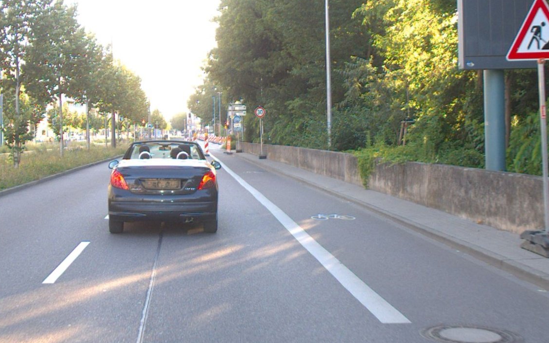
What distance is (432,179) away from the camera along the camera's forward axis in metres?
15.1

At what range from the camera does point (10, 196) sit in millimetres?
18665

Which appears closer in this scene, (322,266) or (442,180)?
(322,266)

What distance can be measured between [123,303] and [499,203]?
6.64 meters

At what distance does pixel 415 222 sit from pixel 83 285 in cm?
657

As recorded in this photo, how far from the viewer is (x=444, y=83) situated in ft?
65.3

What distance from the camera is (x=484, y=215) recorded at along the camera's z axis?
12.5m

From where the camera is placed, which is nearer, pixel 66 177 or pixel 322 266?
pixel 322 266

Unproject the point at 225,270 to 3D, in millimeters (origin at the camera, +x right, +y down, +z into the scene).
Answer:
(-550, 1057, 8919)

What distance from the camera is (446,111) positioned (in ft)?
72.3

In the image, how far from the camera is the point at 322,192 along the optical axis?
20466 mm

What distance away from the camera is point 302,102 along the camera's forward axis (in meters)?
39.0

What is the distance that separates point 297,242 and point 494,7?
509 cm

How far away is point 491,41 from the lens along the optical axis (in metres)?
13.0

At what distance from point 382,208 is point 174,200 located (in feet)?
17.4

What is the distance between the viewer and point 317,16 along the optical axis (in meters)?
30.7

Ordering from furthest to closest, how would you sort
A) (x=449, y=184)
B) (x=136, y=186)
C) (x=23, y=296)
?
(x=449, y=184), (x=136, y=186), (x=23, y=296)

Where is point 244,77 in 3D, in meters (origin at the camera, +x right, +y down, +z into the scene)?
(-2.26, -6.64, 58.43)

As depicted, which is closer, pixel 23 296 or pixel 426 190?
pixel 23 296

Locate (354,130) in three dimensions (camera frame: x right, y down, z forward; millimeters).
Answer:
(2932, -1452, 29148)

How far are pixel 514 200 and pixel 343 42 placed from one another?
19.3m

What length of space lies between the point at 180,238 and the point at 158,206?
2.16 ft

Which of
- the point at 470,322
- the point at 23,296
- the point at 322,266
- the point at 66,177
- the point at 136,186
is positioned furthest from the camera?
the point at 66,177
